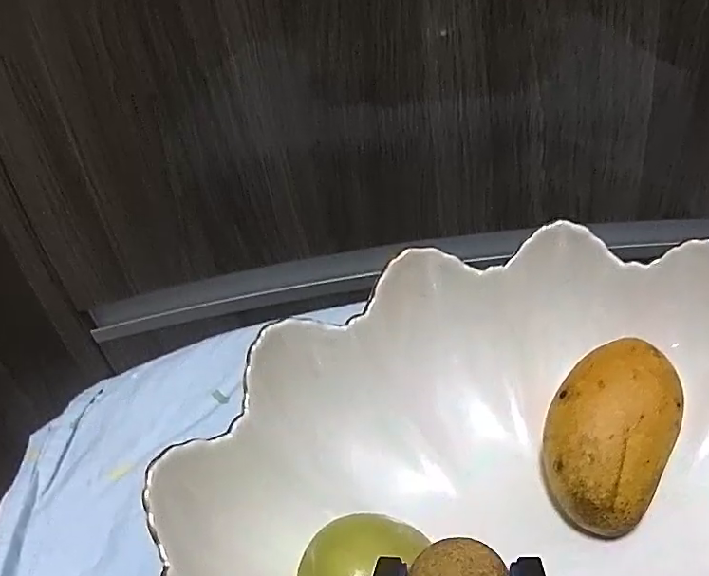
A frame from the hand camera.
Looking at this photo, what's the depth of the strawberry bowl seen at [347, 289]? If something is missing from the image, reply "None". None
Figure out the depth difference between the spot at [382, 229] and the closer spot at [328, 504] 24.4cm
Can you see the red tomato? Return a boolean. false
Point to a green fruit, then give the depth in centimetres. If something is missing from the image, reply "None". [342, 573], 14.7cm
Which has the lower depth value, the white scalloped bowl seen at [444, 349] or the spot at [195, 19]? If something is missing from the image, reply "None". the white scalloped bowl seen at [444, 349]
Depth reading at the mango seen at [610, 437]? If something is missing from the image, reply "None". 17.9cm
